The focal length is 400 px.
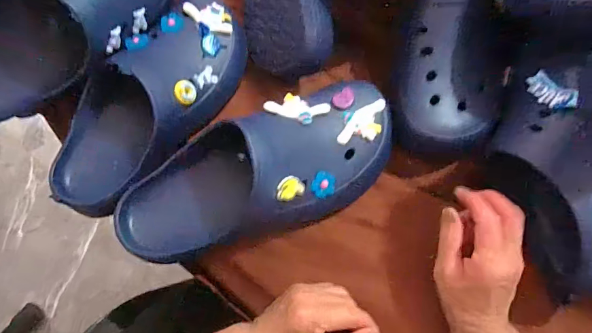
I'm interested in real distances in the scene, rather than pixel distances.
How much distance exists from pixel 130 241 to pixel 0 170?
0.875 meters

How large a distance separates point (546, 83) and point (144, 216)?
41.7 centimetres

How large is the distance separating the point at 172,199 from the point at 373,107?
0.759ft

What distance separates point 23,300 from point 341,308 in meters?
0.927

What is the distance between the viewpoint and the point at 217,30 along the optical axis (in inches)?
17.52

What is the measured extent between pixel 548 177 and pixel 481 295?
0.123 m

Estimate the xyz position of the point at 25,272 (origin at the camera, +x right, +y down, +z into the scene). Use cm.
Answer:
(-68.6, 26.8, 93.0)

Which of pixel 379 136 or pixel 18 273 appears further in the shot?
pixel 18 273

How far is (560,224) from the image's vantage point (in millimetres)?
375

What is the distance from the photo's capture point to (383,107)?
1.374 ft

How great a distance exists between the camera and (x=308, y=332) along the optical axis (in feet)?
1.116

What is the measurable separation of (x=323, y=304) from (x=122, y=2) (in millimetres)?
357

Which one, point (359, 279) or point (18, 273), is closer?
point (359, 279)

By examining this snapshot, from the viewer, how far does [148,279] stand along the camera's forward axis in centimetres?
93.0

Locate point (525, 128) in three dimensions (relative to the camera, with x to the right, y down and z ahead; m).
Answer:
(0.214, -0.035, 0.403)

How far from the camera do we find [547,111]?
399mm

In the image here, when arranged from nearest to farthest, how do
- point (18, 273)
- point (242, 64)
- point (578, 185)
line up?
point (578, 185), point (242, 64), point (18, 273)

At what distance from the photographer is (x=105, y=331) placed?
550 mm

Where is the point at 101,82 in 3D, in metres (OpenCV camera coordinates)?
(-0.205, -0.088, 0.398)

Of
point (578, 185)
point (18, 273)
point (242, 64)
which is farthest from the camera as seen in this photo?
point (18, 273)

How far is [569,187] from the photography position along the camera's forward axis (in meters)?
0.368

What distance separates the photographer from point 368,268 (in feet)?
1.356

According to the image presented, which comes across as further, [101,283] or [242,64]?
[101,283]
